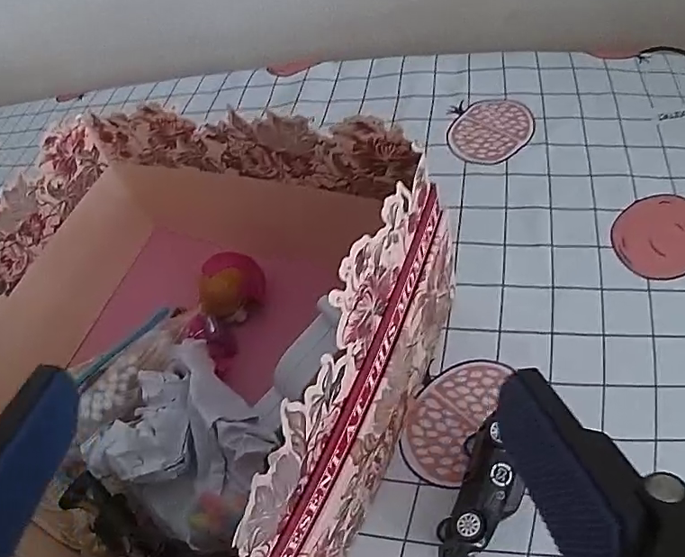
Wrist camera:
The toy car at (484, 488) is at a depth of 8.6 inches.
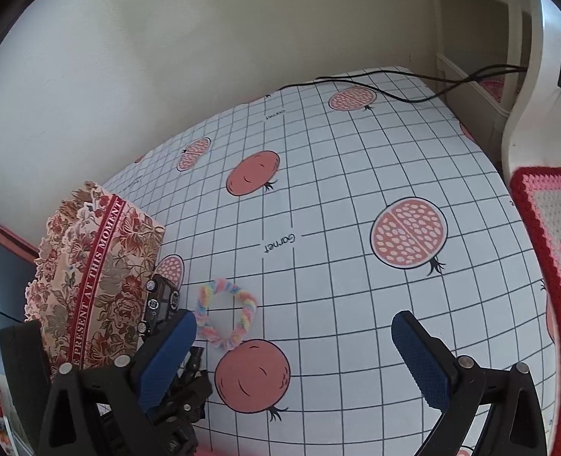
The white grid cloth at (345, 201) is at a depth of 8.2 inches.
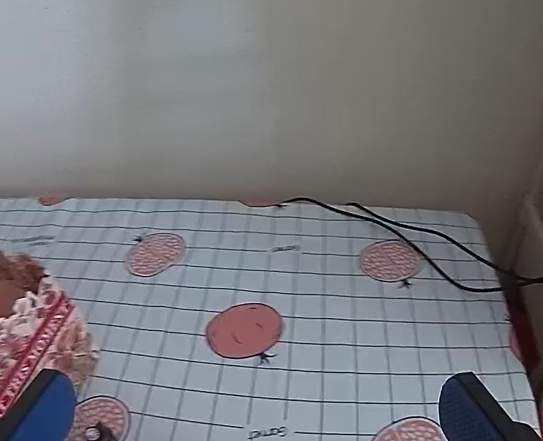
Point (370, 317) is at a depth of 16.0 inches.
